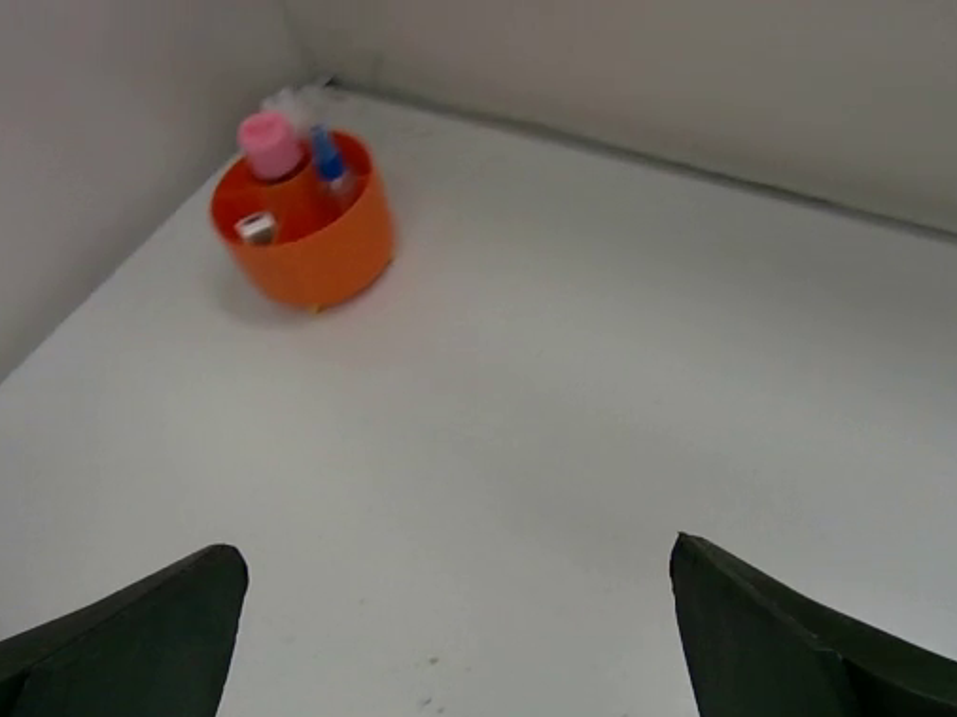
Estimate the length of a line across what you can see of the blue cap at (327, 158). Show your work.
Real size ≈ 4.3 cm
Opposite edges: (316, 125), (334, 179)
Size in pixels = sqrt((334 - 316)^2 + (179 - 125)^2) = 57 px
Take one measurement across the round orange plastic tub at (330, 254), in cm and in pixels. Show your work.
Real size ≈ 13.8 cm
Opposite edges: (228, 250), (386, 203)
Size in pixels = sqrt((386 - 228)^2 + (250 - 203)^2) = 165 px
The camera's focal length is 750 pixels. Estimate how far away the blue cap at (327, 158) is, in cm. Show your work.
Depth = focal length * real size / size in pixels = 750 * 4.3 / 57 = 56.6 cm
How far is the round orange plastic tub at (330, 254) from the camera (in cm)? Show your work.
Depth = focal length * real size / size in pixels = 750 * 13.8 / 165 = 62.7 cm
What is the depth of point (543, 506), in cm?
54.3
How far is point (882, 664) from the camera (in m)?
0.082
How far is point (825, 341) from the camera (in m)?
0.571
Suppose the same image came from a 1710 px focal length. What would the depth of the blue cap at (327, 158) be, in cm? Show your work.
Depth = focal length * real size / size in pixels = 1710 * 4.3 / 57 = 129.0 cm
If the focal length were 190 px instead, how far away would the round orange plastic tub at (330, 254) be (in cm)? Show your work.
Depth = focal length * real size / size in pixels = 190 * 13.8 / 165 = 15.9 cm
